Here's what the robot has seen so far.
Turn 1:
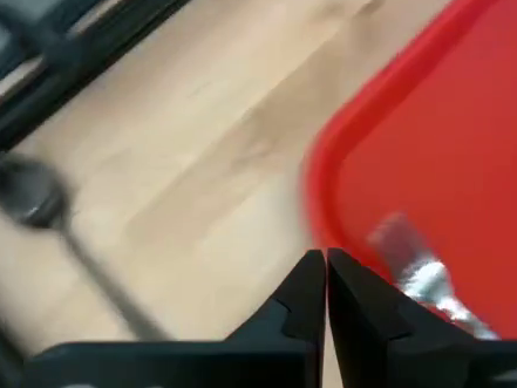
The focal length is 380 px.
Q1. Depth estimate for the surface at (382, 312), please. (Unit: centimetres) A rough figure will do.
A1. 7 centimeters.

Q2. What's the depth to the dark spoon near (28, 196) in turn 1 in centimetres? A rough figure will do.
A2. 26 centimeters.

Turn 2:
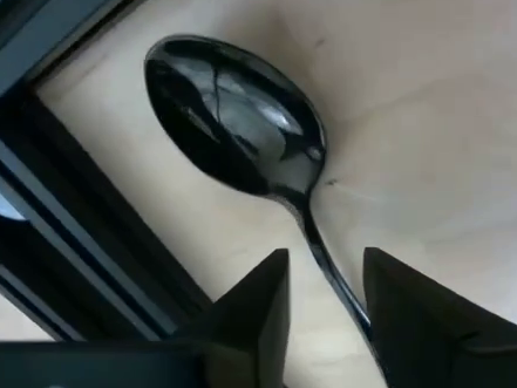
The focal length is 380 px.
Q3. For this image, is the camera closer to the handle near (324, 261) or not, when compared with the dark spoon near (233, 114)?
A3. No.

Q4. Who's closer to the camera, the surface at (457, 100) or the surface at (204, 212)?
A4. The surface at (457, 100).

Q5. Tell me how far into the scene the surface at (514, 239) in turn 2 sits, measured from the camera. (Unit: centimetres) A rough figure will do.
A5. 10 centimeters.

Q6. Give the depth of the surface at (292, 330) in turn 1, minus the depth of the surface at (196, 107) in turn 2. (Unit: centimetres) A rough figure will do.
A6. -3 centimeters.

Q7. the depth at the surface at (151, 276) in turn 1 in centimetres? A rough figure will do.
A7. 25 centimeters.

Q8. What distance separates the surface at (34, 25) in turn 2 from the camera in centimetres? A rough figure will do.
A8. 10 centimeters.

